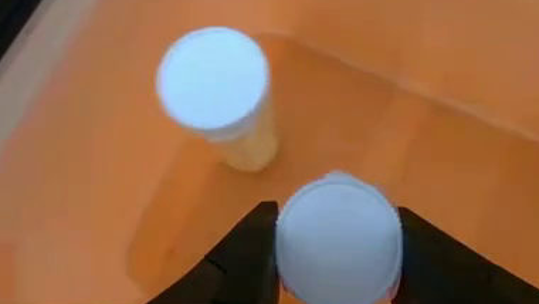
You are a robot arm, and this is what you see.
[request] Which side of the frame, left or right, holds the orange bin near 536,115? Format: JSON
[reply] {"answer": "right"}
[request] Ignoring the half of the frame that the part of the orange bin near 536,115 is in, which half remains to look at, left or right? Format: JSON
[reply] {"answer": "left"}
